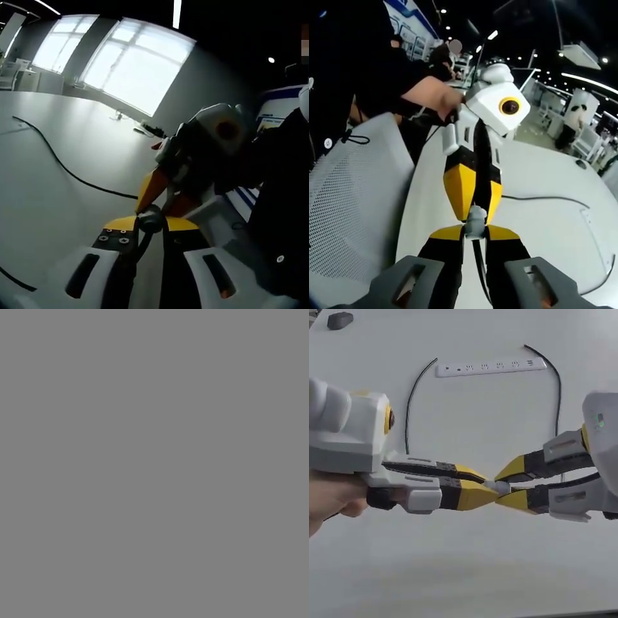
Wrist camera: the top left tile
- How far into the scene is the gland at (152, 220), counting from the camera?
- Roughly 108 mm.
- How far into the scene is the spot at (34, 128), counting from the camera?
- Roughly 361 mm.
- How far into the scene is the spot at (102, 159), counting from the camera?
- Roughly 479 mm.
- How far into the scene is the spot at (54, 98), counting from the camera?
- Roughly 836 mm.
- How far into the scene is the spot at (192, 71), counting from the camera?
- Roughly 2009 mm.
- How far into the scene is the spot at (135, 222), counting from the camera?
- Roughly 98 mm.
